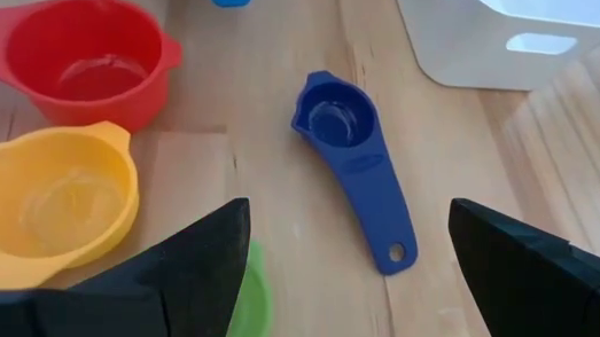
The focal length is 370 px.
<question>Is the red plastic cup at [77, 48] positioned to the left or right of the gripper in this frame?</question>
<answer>left</answer>
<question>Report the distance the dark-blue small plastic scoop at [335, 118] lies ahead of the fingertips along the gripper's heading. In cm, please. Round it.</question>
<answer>15</answer>
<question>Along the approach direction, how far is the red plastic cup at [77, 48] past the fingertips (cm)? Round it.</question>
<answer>13</answer>
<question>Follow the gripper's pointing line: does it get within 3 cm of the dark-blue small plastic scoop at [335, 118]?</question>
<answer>yes</answer>
